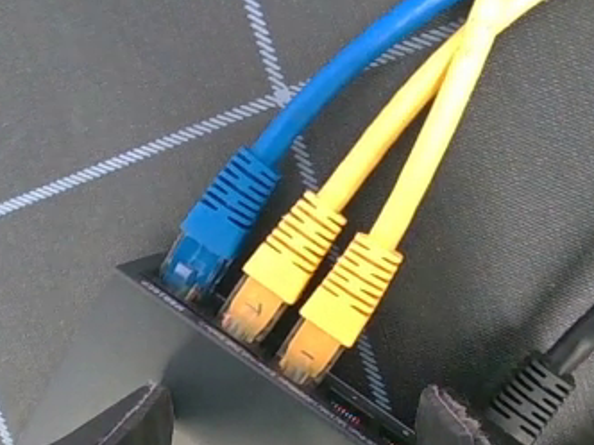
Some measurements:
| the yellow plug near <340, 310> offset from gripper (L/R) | 1.0 centimetres right. |
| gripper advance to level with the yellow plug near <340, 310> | 1.4 centimetres. |
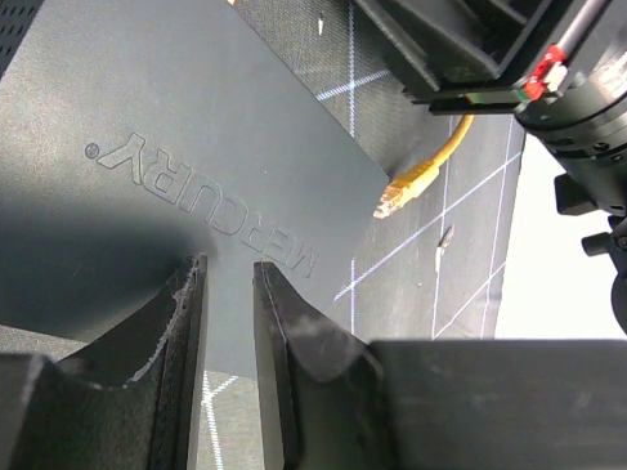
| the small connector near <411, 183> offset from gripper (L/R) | 9.5 centimetres right. |
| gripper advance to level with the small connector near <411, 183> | 9.9 centimetres. |
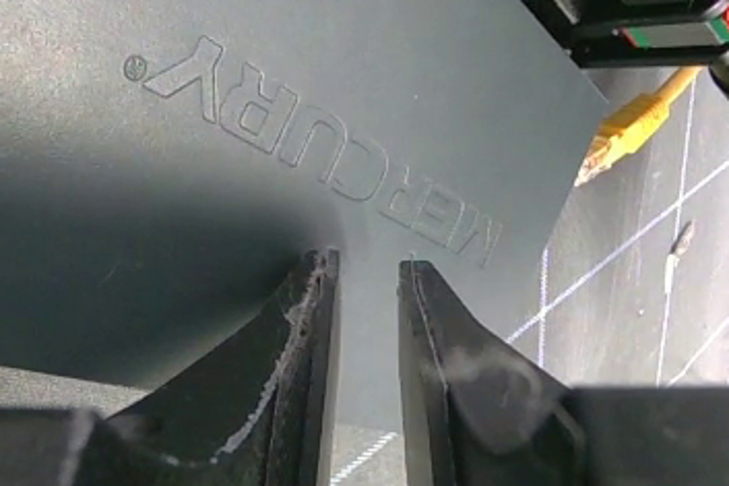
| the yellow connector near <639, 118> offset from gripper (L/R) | 8.5 centimetres right. |
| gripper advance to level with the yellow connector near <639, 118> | 9.3 centimetres. |
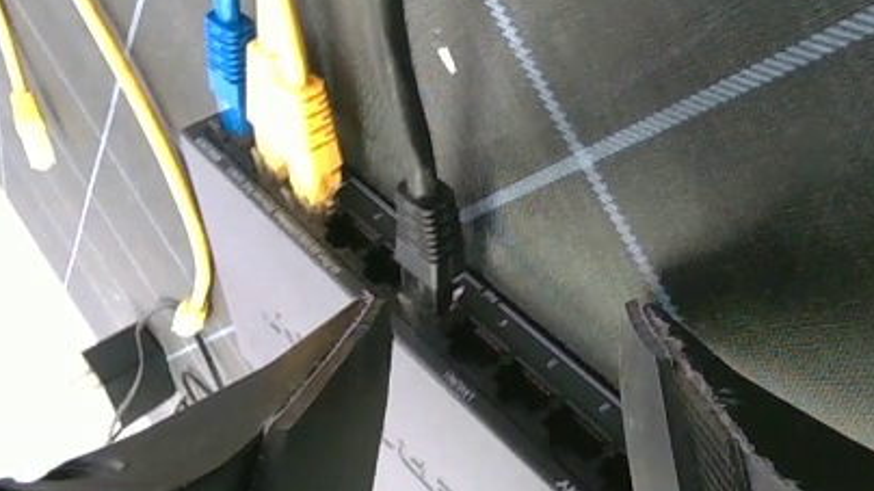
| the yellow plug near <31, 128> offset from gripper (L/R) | 26.3 centimetres left. |
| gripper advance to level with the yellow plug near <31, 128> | 24.6 centimetres. |
